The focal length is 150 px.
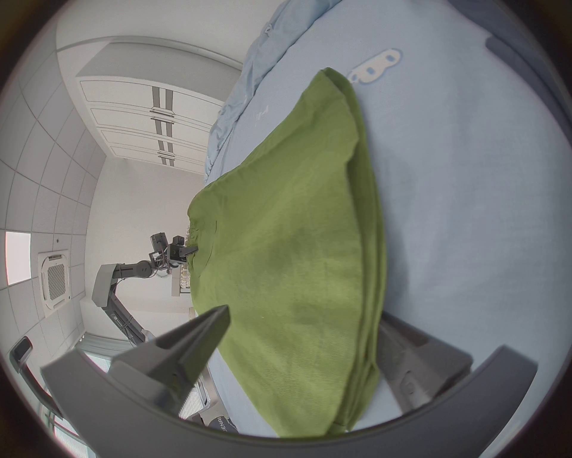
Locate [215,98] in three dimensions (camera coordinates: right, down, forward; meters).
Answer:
(-0.533, -1.009, 0.902)

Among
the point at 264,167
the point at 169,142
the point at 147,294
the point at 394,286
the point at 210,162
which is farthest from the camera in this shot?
the point at 147,294

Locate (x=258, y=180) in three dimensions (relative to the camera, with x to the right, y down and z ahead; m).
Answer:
(-0.031, -0.057, 0.173)

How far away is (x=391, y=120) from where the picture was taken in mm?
69

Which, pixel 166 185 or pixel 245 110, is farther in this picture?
pixel 166 185

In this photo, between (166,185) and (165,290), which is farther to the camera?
(165,290)

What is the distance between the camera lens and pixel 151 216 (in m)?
2.054

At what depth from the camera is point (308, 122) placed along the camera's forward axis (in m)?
0.114

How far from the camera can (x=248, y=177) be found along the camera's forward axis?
0.609 feet

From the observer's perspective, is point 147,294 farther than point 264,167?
Yes

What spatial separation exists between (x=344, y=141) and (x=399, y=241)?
0.071m

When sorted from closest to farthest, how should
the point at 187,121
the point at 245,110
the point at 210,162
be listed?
1. the point at 245,110
2. the point at 210,162
3. the point at 187,121

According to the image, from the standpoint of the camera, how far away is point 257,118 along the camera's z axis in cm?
28.6

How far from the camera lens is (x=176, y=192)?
7.181 feet

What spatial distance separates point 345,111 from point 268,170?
3.71 inches

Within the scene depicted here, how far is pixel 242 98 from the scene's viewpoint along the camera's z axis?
42.9cm

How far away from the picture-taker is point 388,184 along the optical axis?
71 mm

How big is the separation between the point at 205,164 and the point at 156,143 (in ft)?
3.803

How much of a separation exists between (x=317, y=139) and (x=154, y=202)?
9.561ft

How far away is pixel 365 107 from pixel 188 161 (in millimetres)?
2408

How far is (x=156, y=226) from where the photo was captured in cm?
213.7

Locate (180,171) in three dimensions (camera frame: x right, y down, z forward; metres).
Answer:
(-1.699, -0.941, 2.138)

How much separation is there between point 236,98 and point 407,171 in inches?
25.54
